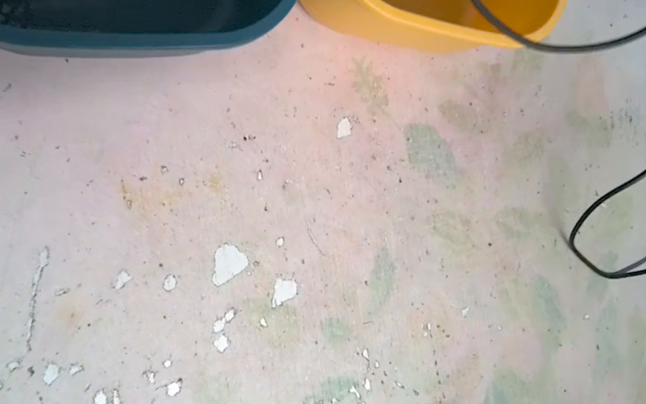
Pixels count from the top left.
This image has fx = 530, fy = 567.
The depth of the spot at column 66, row 77 is 23.8 cm.
The camera is separated from the spot at column 138, row 333 by 25.7 cm.
The camera is separated from the spot at column 598, row 83 by 42.5 cm.
The distance between the camera and the spot at column 492, row 36 comes out to 27.9 cm.
The spot at column 162, row 180 sits 26.1 cm from the camera.
The z-distance from the camera to the spot at column 181, row 130 is 26.5 cm.
